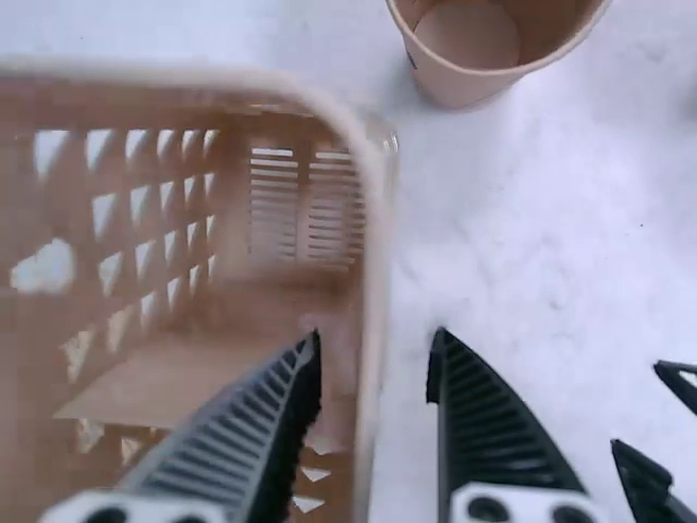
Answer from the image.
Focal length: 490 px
What depth would a depth sensor at the camera report for point <327, 68>? Round it.
=> 9 inches
Calculate the distance from point <310, 43> to point <669, 429>. Round it.
=> 10 inches
Could you tell me how far apart point <404, 239> and point <564, 78> really are? Round it.
=> 4 inches
is the camera less than 4 inches away from point <206, 58>
(yes/no)
=> No
What's the z-distance of point <404, 239> from the camera? Round it.
=> 9 inches
